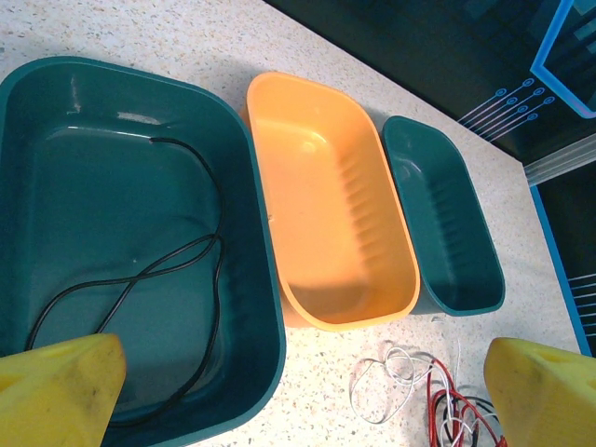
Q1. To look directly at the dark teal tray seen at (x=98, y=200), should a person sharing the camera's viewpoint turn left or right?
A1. Left

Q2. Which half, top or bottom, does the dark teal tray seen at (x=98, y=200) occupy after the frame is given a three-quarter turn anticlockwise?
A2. Top

